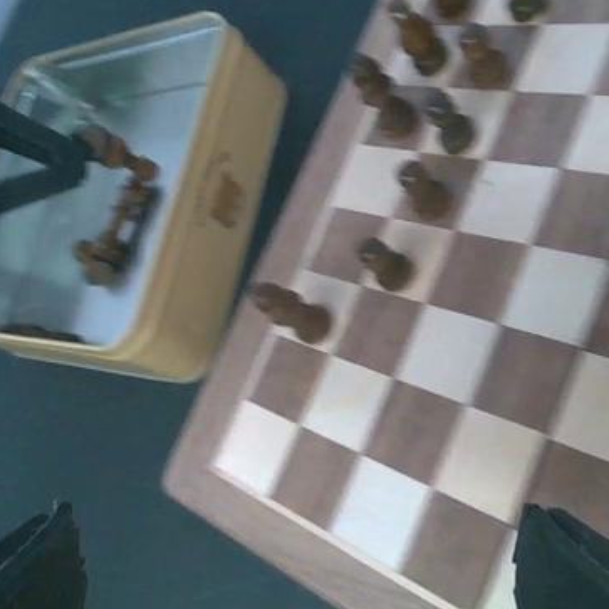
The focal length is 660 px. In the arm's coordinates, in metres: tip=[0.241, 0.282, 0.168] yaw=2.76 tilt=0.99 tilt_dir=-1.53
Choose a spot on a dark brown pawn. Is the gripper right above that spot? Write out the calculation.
Dark brown pawn: pixel (393, 269)
Spot straight below the gripper: (529, 576)
Error right in the picture ≈ -0.033 m
Error up in the picture ≈ 0.109 m
Picture right, in the arm's axes = (cos(yaw), sin(yaw)) = (cos(2.76), sin(2.76)) = (-0.928, 0.372)
Picture up, in the arm's axes = (-sin(yaw), cos(yaw)) = (-0.372, -0.928)
Move = error right × picture right + error up × picture up = -0.033 × (-0.928, 0.372) + 0.109 × (-0.372, -0.928) = (-0.010, -0.113) m
Target = tip + move = (0.241, 0.282) + (-0.010, -0.113) = (0.231, 0.169) m
Distance to move = √((-0.010)² + (-0.113)²) = 0.113 m
Lined up (within 0.02 m)? 0.113 ≥ 0.02, so no
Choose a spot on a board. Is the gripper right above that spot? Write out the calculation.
Board: pixel (598, 349)
Spot straight below the gripper: (529, 576)
Error right in the picture ≈ 0.030 m
Error up in the picture ≈ 0.067 m
Picture right, in the arm's axes = (cos(yaw), sin(yaw)) = (cos(2.76), sin(2.76)) = (-0.928, 0.372)
Picture up, in the arm's axes = (-sin(yaw), cos(yaw)) = (-0.372, -0.928)
Move = error right × picture right + error up × picture up = 0.030 × (-0.928, 0.372) + 0.067 × (-0.372, -0.928) = (-0.053, -0.051) m
Target = tip + move = (0.241, 0.282) + (-0.053, -0.051) = (0.188, 0.231) m
Distance to move = √((-0.053)² + (-0.051)²) = 0.074 m
Lined up (within 0.02 m)? 0.074 ≥ 0.02, so no
